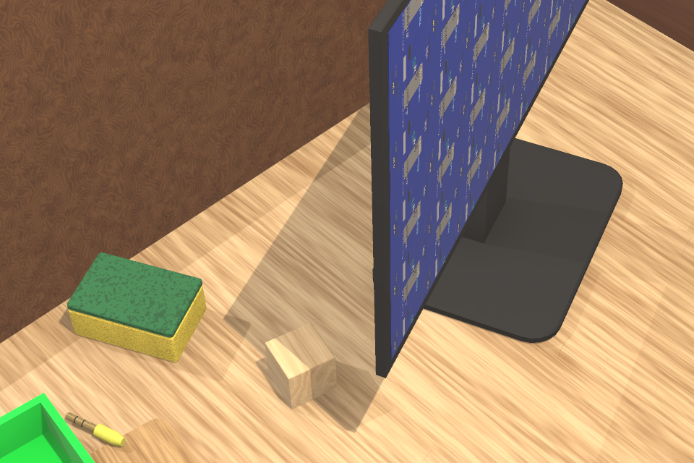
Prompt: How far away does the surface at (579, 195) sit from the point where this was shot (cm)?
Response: 128.6

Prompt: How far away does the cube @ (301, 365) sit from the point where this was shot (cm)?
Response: 112.7

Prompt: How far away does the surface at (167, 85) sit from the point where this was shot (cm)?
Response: 157.0

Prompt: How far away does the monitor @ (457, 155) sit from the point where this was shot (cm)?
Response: 103.1

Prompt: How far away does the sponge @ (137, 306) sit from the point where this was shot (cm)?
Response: 117.5

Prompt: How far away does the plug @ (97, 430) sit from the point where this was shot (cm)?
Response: 112.7

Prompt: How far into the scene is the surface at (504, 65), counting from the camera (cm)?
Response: 108.1

